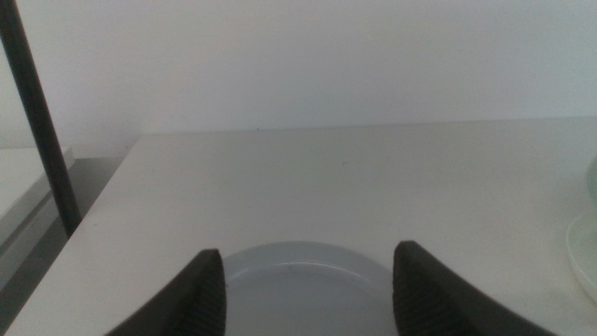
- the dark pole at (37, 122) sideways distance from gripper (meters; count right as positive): -0.246
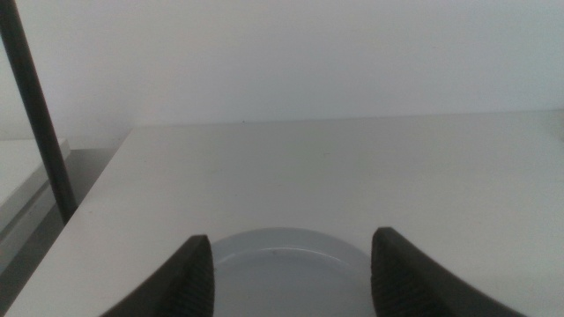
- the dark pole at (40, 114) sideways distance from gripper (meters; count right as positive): -0.244
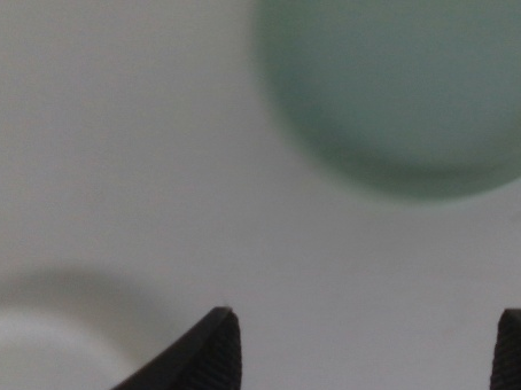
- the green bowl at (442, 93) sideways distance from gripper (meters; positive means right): 0.049
